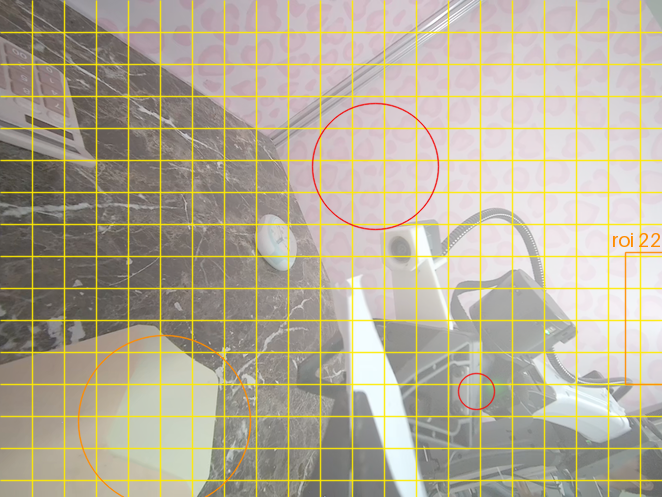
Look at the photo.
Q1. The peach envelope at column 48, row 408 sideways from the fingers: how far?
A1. Left: 21.2 cm.

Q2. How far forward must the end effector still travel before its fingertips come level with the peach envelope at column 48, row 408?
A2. About 7.0 cm.

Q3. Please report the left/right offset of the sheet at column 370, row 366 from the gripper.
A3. Right: 0.9 cm.

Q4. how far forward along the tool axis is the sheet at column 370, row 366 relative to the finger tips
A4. About 1.4 cm.

